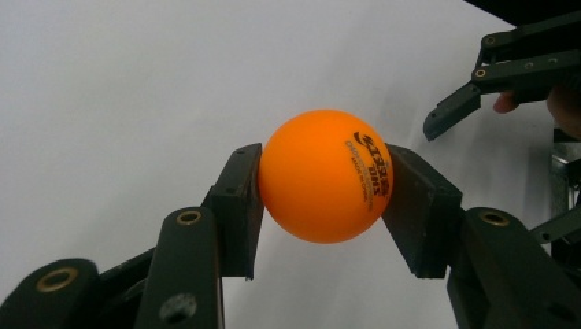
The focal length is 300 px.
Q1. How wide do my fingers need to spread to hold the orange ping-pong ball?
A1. 0.040 meters.

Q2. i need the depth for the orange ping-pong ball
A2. 0.082 meters.

